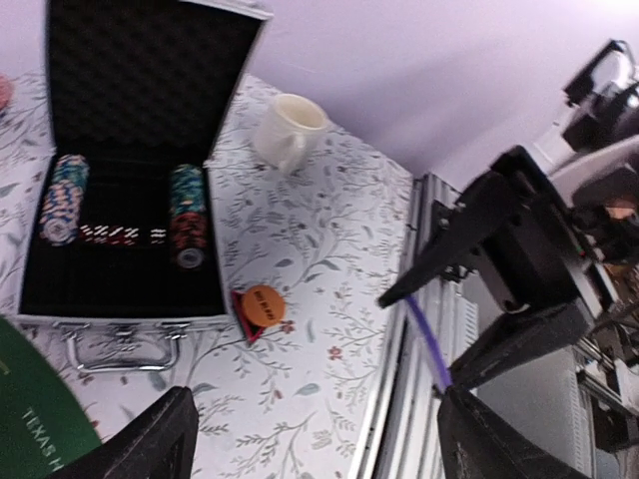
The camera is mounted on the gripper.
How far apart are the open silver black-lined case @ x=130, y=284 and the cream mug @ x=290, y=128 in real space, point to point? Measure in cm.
29.7 cm
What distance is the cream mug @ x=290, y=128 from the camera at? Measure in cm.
46.3 cm
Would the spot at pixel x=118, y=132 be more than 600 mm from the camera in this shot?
no
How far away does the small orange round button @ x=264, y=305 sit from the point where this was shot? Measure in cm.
34.9 cm
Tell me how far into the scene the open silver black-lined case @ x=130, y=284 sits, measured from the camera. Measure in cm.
29.7 cm
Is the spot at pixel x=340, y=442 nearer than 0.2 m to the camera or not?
no
